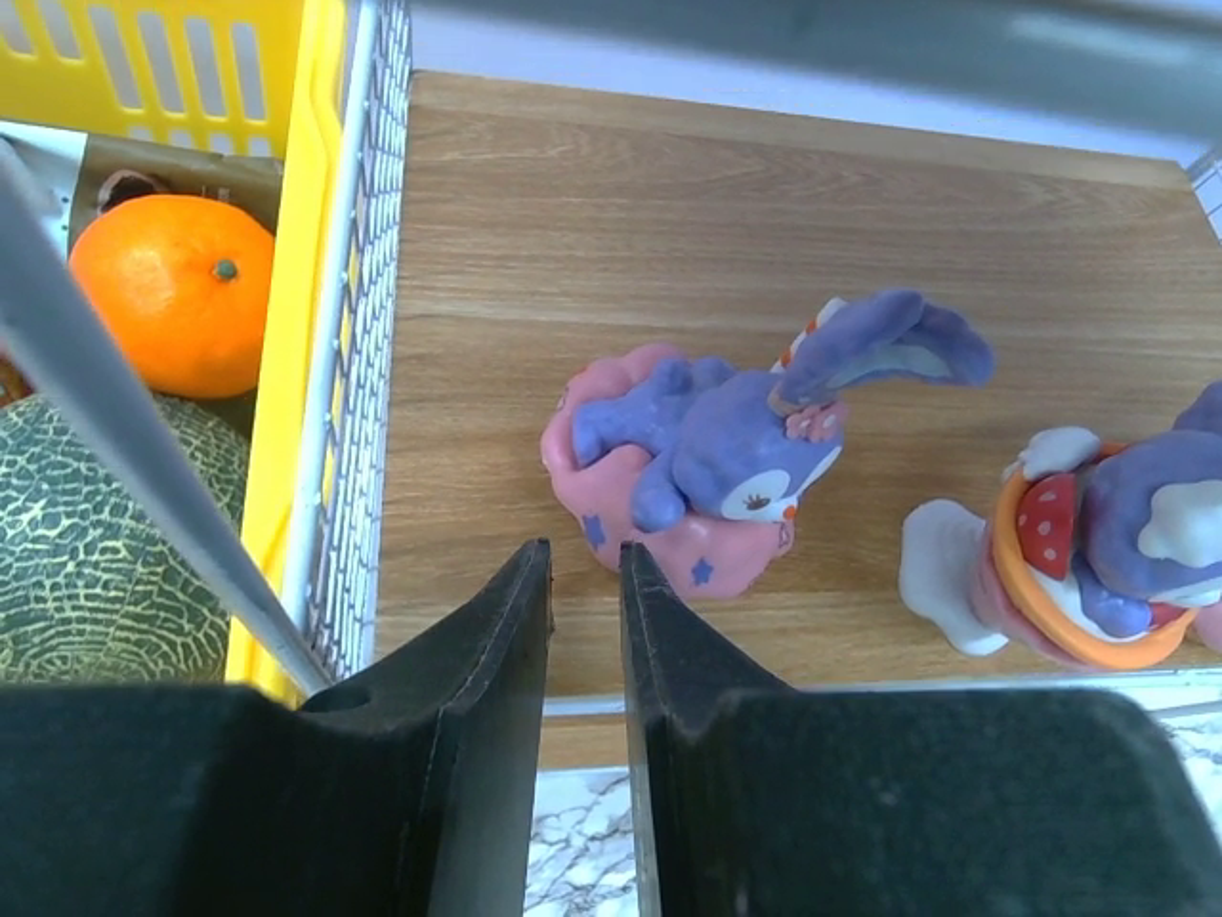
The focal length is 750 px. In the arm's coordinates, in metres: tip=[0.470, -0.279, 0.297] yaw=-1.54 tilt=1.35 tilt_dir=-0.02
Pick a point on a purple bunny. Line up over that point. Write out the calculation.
Purple bunny: pixel (739, 440)
Going straight down, the gripper lands at: (564, 596)
Offset right in the image ~ 0.022 m
Offset up in the image ~ 0.014 m
Image right, in the arm's axes = (cos(yaw), sin(yaw)) = (cos(-1.54), sin(-1.54)) = (0.031, -1.000)
Image up, in the arm's axes = (-sin(yaw), cos(yaw)) = (1.000, 0.031)
Move = offset right * image right + offset up * image up = 0.022 * (0.031, -1.000) + 0.014 * (1.000, 0.031) = (0.015, -0.022) m
New position = tip + move = (0.470, -0.279) + (0.015, -0.022) = (0.485, -0.301) m
Distance to move = sqrt(0.015**2 + (-0.022)**2) = 0.027 m
Lined up already (within 0.02 m)? 0.027 >= 0.02, so no
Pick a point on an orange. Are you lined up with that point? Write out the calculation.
Orange: pixel (172, 268)
Going straight down, the gripper lands at: (564, 596)
Offset right in the image ~ -0.127 m
Offset up in the image ~ 0.121 m
Image right, in the arm's axes = (cos(yaw), sin(yaw)) = (cos(-1.54), sin(-1.54)) = (0.031, -1.000)
Image up, in the arm's axes = (-sin(yaw), cos(yaw)) = (1.000, 0.031)
Move = offset right * image right + offset up * image up = -0.127 * (0.031, -1.000) + 0.121 * (1.000, 0.031) = (0.117, 0.131) m
New position = tip + move = (0.470, -0.279) + (0.117, 0.131) = (0.587, -0.148) m
Distance to move = sqrt(0.117**2 + 0.131**2) = 0.176 m
Lined up (within 0.02 m)? 0.176 >= 0.02, so no
